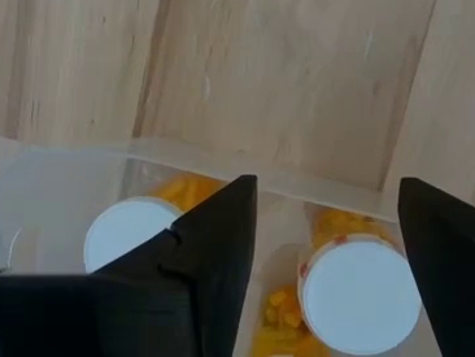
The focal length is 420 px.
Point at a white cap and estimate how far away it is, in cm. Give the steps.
Location: (133, 221)
Opposite edges: (84, 249), (166, 201)
Size in the image = sqrt((166 - 84)^2 + (249 - 201)^2) = 95 px
Actual size: about 3.8 cm
Distance from the camera = focal length * actual size / size in the image = 420 * 3.8 / 95 = 16.8 cm
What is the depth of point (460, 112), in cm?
21.8
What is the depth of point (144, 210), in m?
0.159
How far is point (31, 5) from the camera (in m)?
0.222
